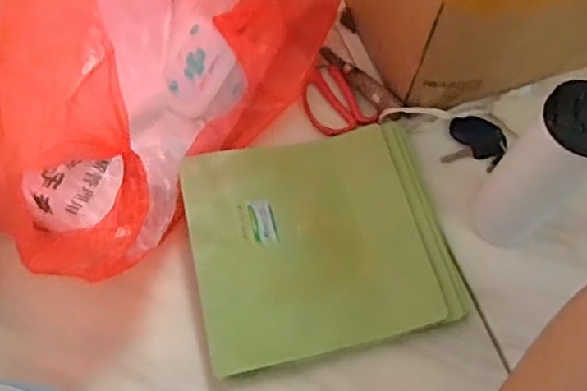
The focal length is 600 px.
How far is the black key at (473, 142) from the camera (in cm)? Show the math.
Edges: (448, 133), (507, 144)
True size ≈ 7.0 cm
Size in the image = √((507 - 448)² + (144 - 133)²) = 60 px
Depth = focal length · true size / size in the image = 600 · 7.0 / 60 = 70.0 cm
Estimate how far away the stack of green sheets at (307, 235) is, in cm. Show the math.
Edges: (195, 275), (437, 217)
True size ≈ 26.2 cm
Size in the image = √((437 - 195)² + (275 - 217)²) = 249 px
Depth = focal length · true size / size in the image = 600 · 26.2 / 249 = 63.1 cm
